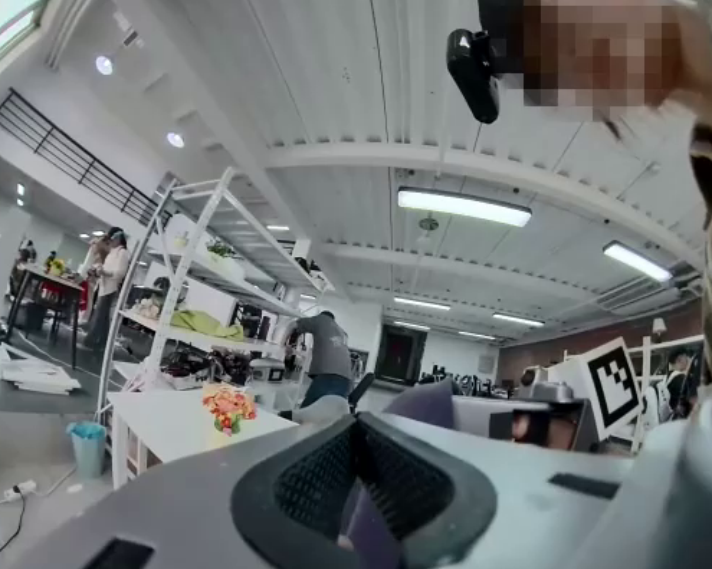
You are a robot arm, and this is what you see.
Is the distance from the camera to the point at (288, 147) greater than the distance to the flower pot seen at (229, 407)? yes
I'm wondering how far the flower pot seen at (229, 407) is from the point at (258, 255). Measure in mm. 1818 millimeters
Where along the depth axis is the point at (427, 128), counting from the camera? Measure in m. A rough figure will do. 1.55 meters
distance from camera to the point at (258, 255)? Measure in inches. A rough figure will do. 82 inches
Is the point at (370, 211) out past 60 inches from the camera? yes
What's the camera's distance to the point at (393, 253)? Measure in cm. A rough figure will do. 355 centimeters
